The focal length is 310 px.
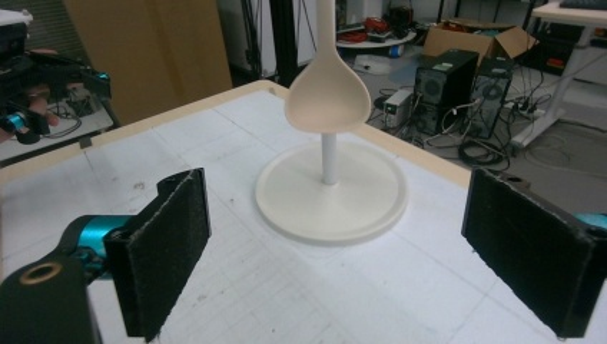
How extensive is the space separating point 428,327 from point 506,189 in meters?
0.25

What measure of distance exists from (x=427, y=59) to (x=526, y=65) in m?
0.78

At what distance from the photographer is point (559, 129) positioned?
1.73 m

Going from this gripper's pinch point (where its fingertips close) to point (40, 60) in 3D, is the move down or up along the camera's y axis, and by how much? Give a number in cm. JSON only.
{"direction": "up", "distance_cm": 14.1}

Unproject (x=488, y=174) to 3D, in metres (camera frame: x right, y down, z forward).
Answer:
(0.052, 0.001, 0.086)

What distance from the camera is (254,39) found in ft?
6.36

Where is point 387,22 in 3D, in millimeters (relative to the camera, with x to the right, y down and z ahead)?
(819, -1455, 3023)

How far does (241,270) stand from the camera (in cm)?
34.0

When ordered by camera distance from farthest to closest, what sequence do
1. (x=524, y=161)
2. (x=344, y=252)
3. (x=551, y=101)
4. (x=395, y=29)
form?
(x=395, y=29) → (x=551, y=101) → (x=524, y=161) → (x=344, y=252)

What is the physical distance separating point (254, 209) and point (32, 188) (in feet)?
1.22

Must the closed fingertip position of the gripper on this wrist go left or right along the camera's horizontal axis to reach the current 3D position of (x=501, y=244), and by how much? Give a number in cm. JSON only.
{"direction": "right", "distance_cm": 4.5}

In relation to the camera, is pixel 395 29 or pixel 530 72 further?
pixel 395 29

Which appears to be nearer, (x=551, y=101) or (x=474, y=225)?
(x=474, y=225)

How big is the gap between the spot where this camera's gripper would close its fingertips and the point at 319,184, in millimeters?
319

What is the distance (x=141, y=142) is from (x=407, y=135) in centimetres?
146.8

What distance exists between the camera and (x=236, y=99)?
2.309ft

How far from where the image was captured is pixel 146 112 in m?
1.90

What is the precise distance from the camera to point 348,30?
287.5 cm

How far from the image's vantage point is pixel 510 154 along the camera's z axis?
5.163 feet

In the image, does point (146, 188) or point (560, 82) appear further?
point (560, 82)

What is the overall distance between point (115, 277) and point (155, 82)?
2.07 m

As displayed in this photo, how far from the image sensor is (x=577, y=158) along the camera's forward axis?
4.997 feet

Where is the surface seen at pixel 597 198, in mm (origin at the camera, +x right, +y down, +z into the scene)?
(1234, 114, 1296)

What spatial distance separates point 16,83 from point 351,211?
416mm

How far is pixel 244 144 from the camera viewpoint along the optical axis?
1.810 feet

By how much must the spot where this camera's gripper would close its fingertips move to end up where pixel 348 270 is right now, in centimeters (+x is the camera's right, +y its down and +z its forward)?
(3.9, 9.9, 21.9)

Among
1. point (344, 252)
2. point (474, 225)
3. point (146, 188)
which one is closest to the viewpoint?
point (474, 225)
